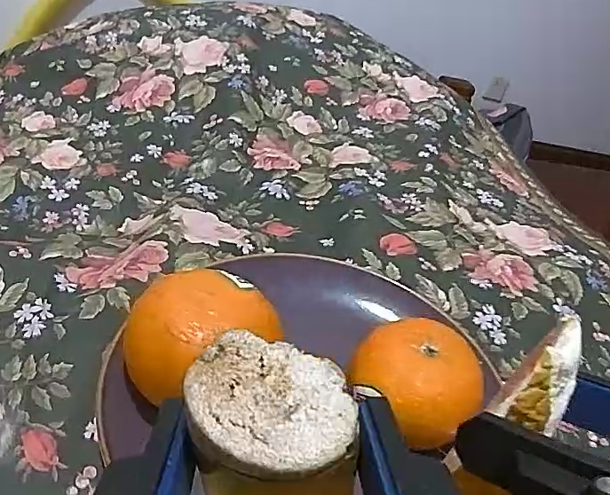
Prompt: At what distance from the camera does the purple plate at (352, 290) appear?
Response: Depth: 29.7 centimetres.

Prompt: At what distance from the camera does point (328, 453) appear?
Response: Depth: 9.2 centimetres.

Prompt: At what distance from the camera does point (429, 427) appear?
Response: Depth: 21.3 centimetres.

Prompt: At what distance from the camera does point (220, 446) appear?
Response: Depth: 8.9 centimetres.

Prompt: At what distance from the camera does point (107, 119) appear?
Response: Depth: 48.0 centimetres.

